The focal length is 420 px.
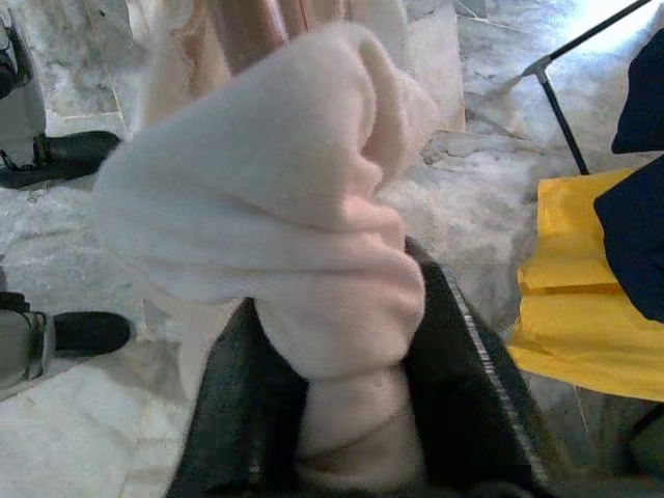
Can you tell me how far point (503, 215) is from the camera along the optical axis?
0.95 meters

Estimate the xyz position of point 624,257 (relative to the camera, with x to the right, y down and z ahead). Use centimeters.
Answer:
(38.0, 1.7, 54.2)

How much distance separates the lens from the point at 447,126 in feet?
3.09

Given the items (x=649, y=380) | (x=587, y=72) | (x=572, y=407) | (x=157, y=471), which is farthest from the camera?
(x=587, y=72)

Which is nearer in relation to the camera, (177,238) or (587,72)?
(177,238)

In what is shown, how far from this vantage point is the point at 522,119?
1.02m

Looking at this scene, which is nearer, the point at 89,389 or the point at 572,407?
the point at 89,389

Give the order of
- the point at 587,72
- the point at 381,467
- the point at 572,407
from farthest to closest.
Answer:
the point at 587,72
the point at 572,407
the point at 381,467

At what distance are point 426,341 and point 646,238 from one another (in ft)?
1.95

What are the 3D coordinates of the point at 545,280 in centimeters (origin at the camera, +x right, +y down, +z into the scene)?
(38.7, 6.5, 75.6)

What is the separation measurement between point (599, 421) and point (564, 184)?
0.56 meters

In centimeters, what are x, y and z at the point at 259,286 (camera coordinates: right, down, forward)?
(-1.0, 0.6, 6.0)

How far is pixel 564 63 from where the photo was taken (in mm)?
1097

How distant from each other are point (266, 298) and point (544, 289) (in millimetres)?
809

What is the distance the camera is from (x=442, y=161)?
0.92 meters

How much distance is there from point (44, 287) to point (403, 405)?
0.75 m

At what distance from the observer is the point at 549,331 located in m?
0.73

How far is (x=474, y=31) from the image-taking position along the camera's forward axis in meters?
1.01

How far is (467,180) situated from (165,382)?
28.72 inches

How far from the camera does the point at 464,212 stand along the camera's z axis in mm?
921

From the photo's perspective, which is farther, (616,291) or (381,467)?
(616,291)

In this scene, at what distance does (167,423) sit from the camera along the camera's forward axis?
2.247 ft

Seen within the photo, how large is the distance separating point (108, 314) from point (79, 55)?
0.44 metres
